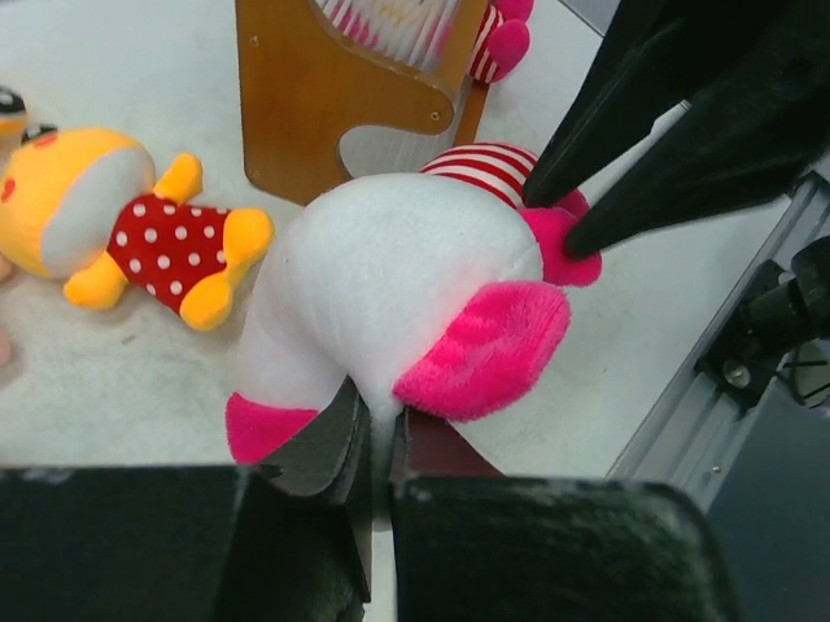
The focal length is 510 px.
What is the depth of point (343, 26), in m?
0.489
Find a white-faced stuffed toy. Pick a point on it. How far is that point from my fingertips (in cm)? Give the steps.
Where the fingertips would meet: at (395, 375), depth ≈ 14.9 cm
White-faced stuffed toy: at (410, 284), depth ≈ 11.8 cm
Forward = object depth − fingertip depth = 11.8 − 14.9 = -3.1 cm
Right of the fingertips ≈ 0.5 cm
Down from the fingertips ≈ -2.5 cm
Straight-line distance = √(forward² + right² + down²) = √((-3.1)² + 0.5² + (-2.5)²) = 4.0 cm
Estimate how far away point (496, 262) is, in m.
0.126
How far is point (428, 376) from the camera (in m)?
0.107
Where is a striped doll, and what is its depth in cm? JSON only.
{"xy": [497, 167], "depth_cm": 20.4}
